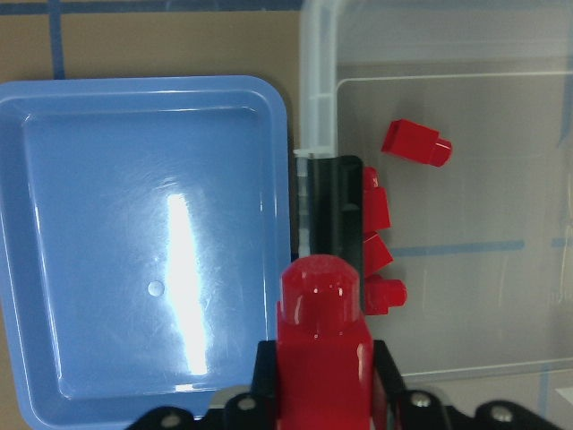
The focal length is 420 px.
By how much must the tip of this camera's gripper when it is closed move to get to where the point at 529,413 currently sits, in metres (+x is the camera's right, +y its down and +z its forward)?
(0.048, -0.008, -0.056)

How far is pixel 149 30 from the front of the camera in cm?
37.4

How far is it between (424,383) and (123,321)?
322mm

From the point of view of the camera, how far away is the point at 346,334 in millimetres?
136

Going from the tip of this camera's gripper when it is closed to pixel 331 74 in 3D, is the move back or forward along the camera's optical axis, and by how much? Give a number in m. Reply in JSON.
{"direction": "forward", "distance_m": 0.065}

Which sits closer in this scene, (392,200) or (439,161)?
(439,161)

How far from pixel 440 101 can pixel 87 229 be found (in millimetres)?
361

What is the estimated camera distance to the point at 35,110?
0.371 metres

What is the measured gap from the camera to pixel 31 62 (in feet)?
1.222

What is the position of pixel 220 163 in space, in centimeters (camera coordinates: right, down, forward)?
(-6.5, -5.1, 39.7)

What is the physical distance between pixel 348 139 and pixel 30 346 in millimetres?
364

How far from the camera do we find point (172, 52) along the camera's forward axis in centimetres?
37.8

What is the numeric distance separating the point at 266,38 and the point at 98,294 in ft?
0.964

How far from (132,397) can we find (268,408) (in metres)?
0.371

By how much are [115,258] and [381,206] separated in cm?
26.0

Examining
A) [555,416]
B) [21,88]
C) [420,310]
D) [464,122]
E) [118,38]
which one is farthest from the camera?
[555,416]

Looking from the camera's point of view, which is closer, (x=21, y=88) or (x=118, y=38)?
(x=21, y=88)

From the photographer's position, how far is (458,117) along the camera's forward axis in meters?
0.402

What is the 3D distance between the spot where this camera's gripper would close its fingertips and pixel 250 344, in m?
0.283

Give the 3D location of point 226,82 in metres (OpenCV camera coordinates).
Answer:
(-0.054, -0.116, 0.360)

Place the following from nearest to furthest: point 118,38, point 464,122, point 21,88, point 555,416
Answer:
point 21,88 → point 118,38 → point 464,122 → point 555,416

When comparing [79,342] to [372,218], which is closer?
[372,218]

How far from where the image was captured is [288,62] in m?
0.386

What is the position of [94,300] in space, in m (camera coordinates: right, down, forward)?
(-0.192, 0.083, 0.410)

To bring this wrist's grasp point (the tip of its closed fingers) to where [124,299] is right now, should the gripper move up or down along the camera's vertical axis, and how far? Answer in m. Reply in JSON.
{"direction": "down", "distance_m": 0.025}

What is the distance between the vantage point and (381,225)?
0.375m

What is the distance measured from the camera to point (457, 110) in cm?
40.1
